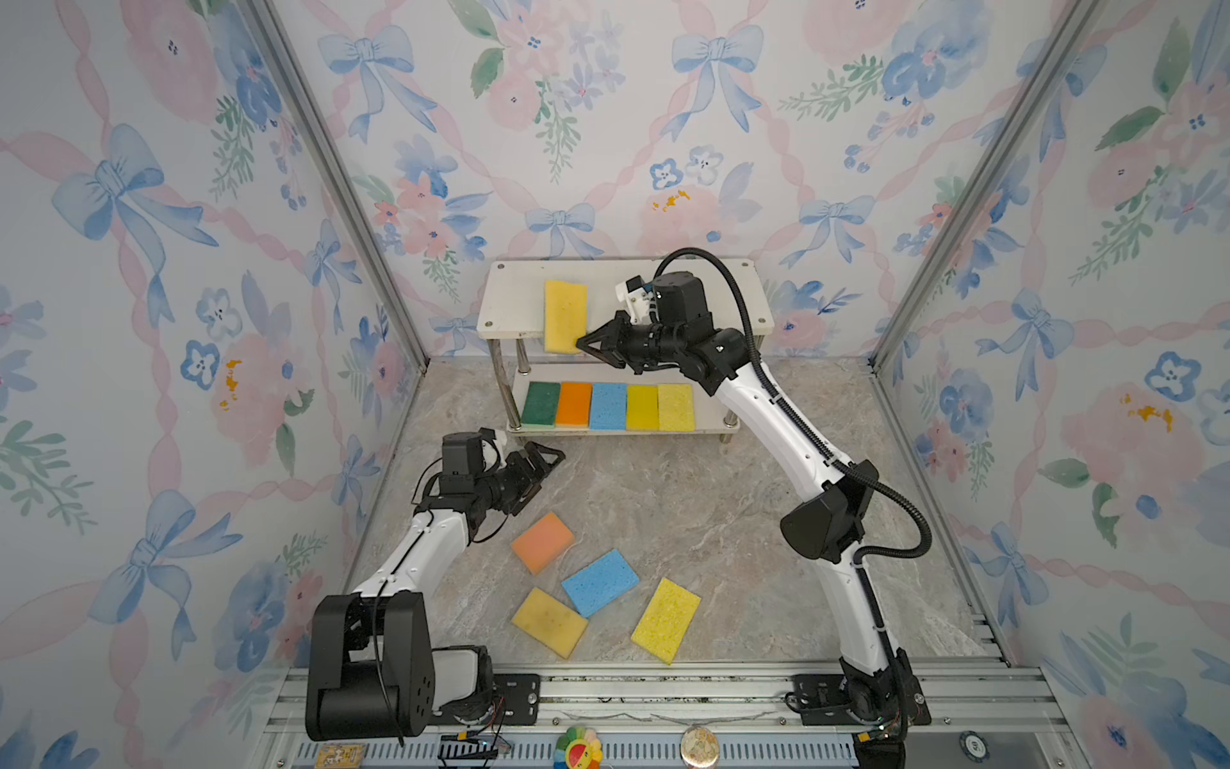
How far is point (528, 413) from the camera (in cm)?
101.7
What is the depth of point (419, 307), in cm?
114.0
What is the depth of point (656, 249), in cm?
103.5
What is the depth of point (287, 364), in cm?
76.9
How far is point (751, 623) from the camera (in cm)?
83.5
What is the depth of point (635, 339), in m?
0.70
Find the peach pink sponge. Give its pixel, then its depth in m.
(541, 544), 0.909 m
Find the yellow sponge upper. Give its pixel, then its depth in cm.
(642, 402), 104.0 cm
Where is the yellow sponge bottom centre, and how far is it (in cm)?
(663, 628), 81.4 cm
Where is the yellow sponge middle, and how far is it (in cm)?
(675, 400), 104.7 cm
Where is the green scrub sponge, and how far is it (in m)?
(542, 398), 1.041 m
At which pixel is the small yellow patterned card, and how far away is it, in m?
(327, 753), 0.701 m
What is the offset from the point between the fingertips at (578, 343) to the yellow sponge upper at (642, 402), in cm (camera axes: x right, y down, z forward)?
11.4, 9.1, 25.8
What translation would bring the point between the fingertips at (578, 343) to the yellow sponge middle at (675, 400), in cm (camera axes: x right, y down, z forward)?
18.7, 8.7, 26.5
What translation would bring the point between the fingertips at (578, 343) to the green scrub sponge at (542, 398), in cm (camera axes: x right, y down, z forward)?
-10.2, 8.4, 25.9
